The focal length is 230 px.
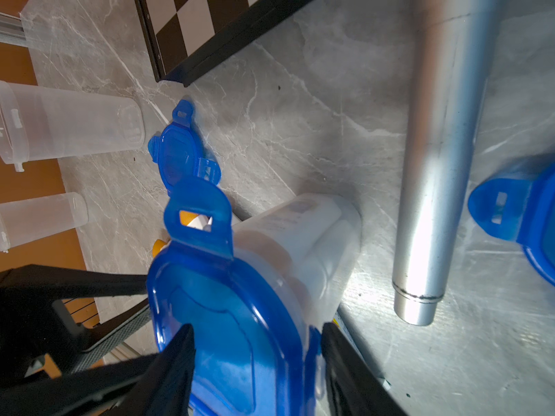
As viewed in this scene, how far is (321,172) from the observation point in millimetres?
206

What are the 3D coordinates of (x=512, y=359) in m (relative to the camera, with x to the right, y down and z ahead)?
(0.159, 0.096, 0.175)

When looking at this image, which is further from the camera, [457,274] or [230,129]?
[230,129]

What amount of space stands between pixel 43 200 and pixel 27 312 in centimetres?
47.4

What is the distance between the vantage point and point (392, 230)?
0.191 metres

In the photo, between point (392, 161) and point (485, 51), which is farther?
point (392, 161)

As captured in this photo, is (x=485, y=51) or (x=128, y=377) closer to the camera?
(x=128, y=377)

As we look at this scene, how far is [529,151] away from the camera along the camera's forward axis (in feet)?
0.477

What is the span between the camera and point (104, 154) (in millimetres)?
386

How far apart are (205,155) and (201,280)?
210 millimetres

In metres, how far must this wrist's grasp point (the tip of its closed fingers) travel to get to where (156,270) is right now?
0.051

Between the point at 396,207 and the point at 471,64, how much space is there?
91 mm

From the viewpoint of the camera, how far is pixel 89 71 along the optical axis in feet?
1.149

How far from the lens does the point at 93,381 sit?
0.254 ft

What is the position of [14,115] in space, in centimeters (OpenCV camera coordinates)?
(-24.4, -8.0, 19.4)

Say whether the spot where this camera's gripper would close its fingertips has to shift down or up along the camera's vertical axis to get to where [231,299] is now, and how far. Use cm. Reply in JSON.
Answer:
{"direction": "up", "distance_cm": 2.0}

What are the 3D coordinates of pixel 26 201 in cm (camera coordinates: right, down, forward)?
(-48.4, -1.2, 41.0)

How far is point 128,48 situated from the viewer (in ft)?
0.957

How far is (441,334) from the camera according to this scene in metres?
0.192

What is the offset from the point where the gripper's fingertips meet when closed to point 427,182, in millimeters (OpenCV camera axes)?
(95, -63, 50)

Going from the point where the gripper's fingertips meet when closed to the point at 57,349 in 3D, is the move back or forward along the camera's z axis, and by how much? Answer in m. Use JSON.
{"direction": "forward", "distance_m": 0.024}

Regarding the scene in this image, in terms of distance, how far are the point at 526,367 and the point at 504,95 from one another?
0.541 ft

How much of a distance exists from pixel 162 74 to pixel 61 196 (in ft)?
1.391

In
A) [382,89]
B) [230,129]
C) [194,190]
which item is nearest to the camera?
[194,190]

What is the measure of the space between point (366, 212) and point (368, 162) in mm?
37

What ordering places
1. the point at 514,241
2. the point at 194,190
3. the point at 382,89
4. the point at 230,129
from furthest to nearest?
1. the point at 230,129
2. the point at 382,89
3. the point at 514,241
4. the point at 194,190

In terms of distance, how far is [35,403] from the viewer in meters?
0.068
